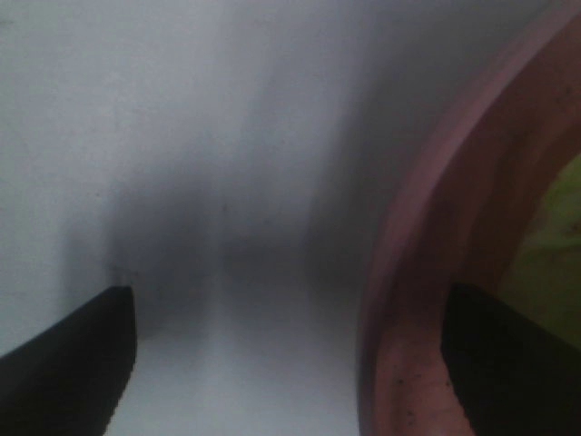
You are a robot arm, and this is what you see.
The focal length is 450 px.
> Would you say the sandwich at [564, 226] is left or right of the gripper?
Right.
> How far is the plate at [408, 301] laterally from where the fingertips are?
Right 31 millimeters.
